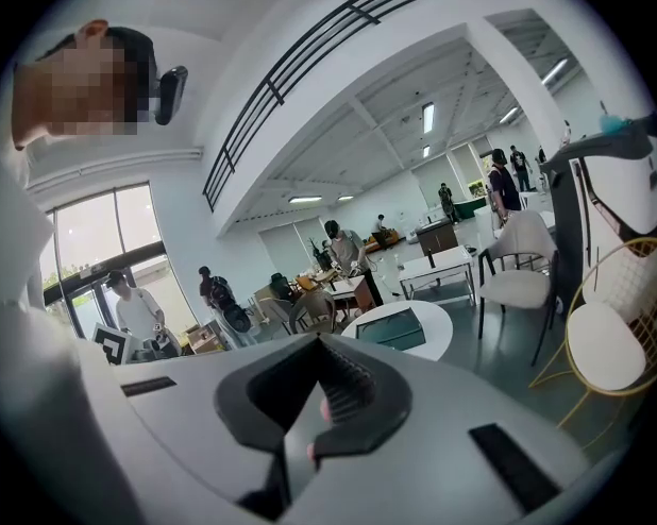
- the spot at 343,128 distance from viewpoint: 7 ft
- real distance the spot at 310,222 to the spot at 293,157: 12 ft
- the spot at 293,157 depth from viewpoint: 8 ft
- camera depth of the spot at 195,299: 9 ft
